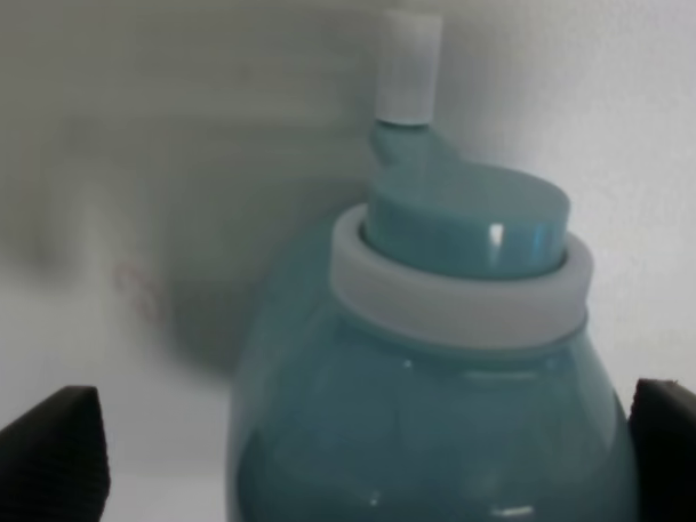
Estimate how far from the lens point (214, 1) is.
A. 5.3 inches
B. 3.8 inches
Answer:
A
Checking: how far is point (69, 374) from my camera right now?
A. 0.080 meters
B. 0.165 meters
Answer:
B
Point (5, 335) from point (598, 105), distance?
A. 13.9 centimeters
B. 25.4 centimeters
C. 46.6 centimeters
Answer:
A
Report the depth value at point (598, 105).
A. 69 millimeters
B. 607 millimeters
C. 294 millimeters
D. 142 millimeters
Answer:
D
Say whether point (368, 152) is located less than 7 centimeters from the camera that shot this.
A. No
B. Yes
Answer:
A
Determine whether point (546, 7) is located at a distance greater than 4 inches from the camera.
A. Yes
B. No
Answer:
A
